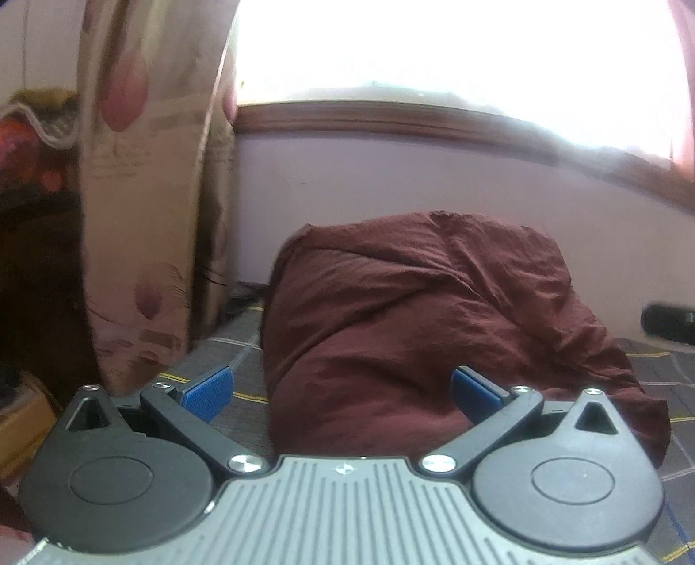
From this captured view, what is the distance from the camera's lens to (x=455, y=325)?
0.643ft

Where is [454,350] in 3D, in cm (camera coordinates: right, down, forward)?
(6.4, 4.0, 18.6)

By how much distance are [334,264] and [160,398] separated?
0.190 meters

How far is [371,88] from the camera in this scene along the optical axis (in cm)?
60.5

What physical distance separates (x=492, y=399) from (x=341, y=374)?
4.19 inches

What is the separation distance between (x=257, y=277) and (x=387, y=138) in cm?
42.0

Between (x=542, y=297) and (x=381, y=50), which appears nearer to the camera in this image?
(x=542, y=297)

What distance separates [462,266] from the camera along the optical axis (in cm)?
23.4

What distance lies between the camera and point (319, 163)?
0.639m

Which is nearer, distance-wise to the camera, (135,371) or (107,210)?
(107,210)

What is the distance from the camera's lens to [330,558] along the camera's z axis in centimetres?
3.5

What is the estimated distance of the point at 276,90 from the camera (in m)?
0.648

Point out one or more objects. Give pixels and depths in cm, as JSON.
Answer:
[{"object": "pale lilac wall", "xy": [392, 180], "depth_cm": 62.0}]

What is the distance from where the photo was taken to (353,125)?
1.968ft

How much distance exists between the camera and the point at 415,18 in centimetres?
56.9

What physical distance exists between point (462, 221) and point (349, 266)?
0.105 m

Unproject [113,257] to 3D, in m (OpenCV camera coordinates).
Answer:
(-0.402, -0.047, 0.462)

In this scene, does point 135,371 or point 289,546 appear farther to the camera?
point 135,371
